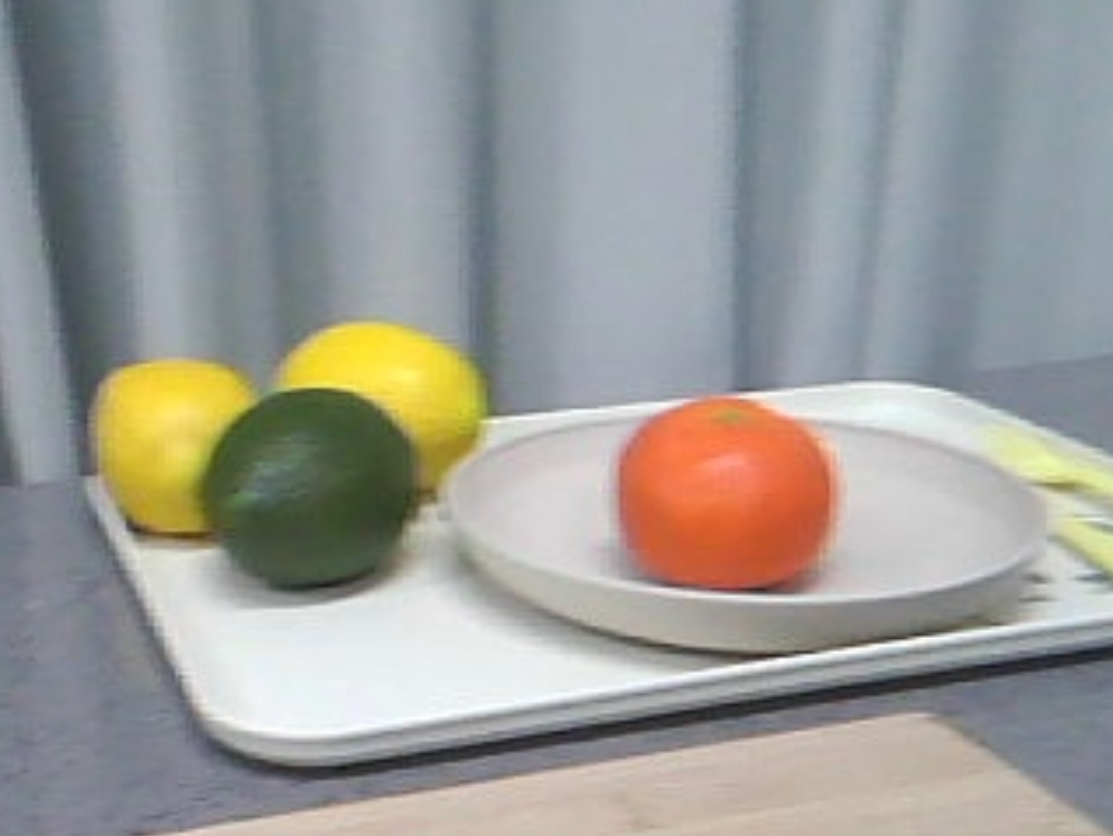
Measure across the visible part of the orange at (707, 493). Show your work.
Physical size ≈ 6.8 cm
Opposite edges: (617, 493), (834, 493)
Size in pixels = 834 - 617 = 217 px
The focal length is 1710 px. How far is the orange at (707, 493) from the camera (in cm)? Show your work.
Depth = focal length × physical size / size in pixels = 1710 × 6.8 / 217 = 53.6 cm
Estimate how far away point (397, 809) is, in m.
0.41
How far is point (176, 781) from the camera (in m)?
0.46
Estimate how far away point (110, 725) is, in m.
0.49
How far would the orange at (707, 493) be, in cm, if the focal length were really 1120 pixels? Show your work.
Depth = focal length × physical size / size in pixels = 1120 × 6.8 / 217 = 35.1 cm
